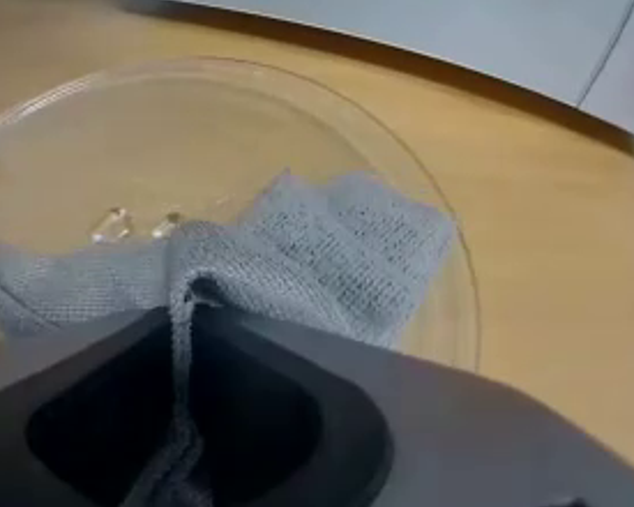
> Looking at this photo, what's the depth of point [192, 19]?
228 mm.
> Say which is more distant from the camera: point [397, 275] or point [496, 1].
Point [496, 1].
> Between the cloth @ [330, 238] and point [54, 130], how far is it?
159 mm.
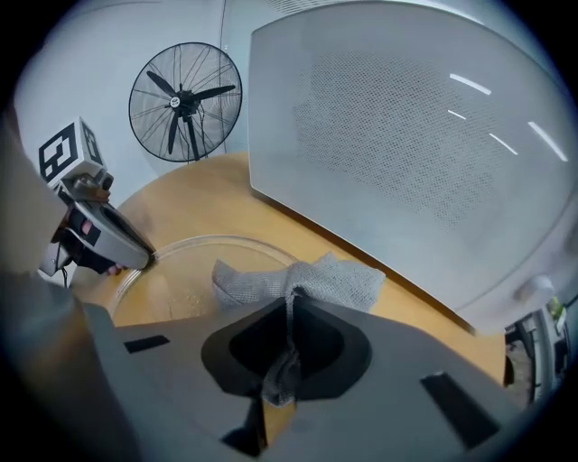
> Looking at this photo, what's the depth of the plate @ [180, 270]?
128 mm.
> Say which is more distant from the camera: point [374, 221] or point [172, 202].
Point [172, 202].
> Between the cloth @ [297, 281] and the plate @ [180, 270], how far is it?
133 mm.
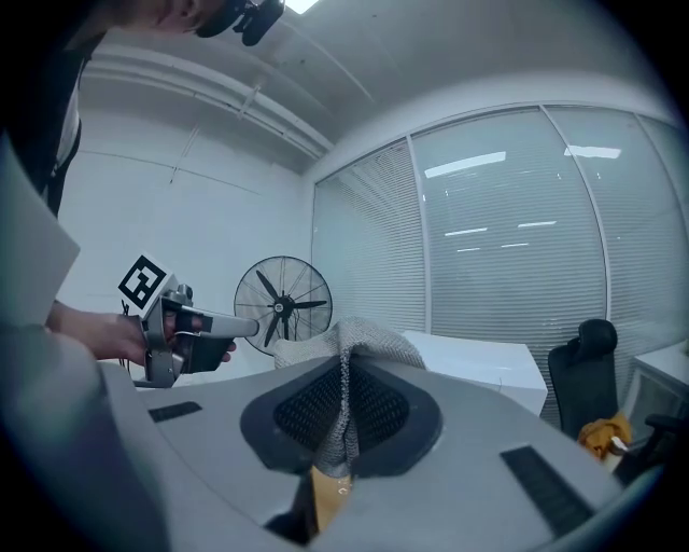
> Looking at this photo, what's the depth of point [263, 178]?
1481 mm.
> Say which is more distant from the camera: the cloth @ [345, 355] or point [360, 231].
Point [360, 231].
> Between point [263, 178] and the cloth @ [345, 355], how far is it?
1966 mm.
